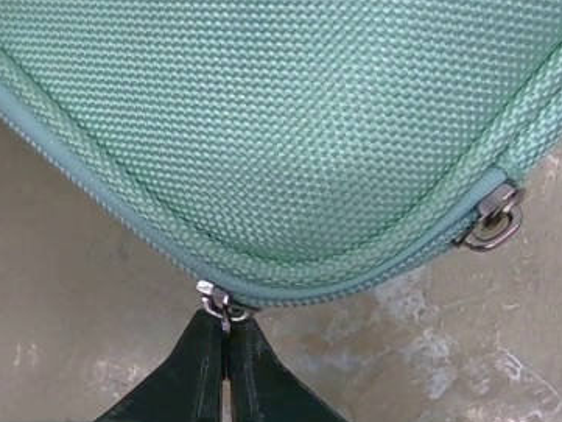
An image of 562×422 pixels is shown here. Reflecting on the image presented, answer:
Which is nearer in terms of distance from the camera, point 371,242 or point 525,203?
point 371,242

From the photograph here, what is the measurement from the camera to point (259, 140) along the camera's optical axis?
0.116 m

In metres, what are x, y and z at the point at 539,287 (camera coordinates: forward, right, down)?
(0.192, 0.079, 0.024)

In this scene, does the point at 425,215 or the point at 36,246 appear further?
the point at 36,246

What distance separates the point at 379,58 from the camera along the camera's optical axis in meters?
0.114

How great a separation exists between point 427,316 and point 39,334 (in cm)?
13.3

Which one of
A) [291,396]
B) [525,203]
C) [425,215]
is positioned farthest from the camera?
[525,203]

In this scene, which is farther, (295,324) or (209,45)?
(295,324)

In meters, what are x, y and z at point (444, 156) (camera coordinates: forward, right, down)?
(0.113, 0.029, -0.010)

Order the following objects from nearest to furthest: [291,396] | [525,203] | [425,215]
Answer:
[291,396], [425,215], [525,203]

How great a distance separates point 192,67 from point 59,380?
0.458 feet

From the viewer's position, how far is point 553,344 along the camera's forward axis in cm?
19.1

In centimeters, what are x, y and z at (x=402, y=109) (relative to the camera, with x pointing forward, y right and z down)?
(11.3, 2.2, -1.8)

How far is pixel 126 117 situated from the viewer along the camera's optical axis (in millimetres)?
120

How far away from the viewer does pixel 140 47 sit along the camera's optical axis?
0.120m

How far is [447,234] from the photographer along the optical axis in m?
0.113

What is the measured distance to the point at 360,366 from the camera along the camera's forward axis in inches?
7.76

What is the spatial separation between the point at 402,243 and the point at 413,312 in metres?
0.089

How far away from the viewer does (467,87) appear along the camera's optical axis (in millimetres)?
113

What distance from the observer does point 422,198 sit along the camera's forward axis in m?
0.114

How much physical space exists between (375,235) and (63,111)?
0.218 feet

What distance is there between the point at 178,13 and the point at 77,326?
0.425 feet

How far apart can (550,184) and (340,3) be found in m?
0.110
